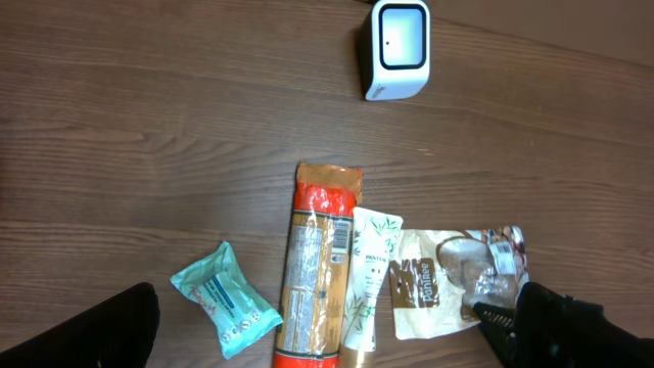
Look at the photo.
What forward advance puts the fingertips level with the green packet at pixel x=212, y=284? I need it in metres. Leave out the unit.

0.238

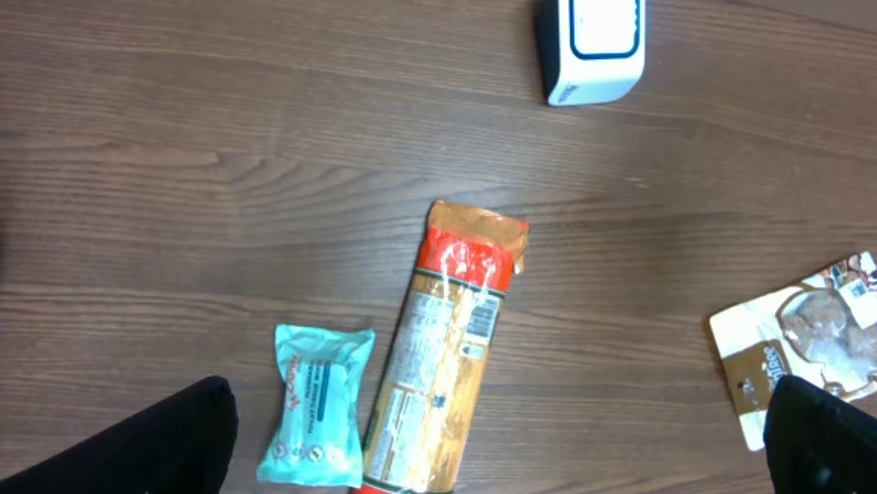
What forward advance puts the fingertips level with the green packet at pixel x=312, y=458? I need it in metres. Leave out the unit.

0.208

